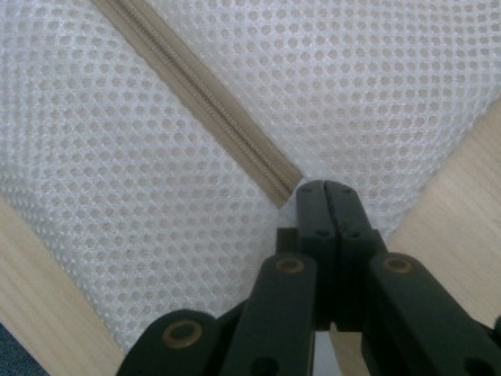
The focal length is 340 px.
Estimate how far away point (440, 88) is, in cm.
11.1
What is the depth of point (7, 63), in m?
0.112
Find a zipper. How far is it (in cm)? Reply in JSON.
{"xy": [213, 102], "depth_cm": 11.3}
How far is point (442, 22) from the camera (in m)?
0.113
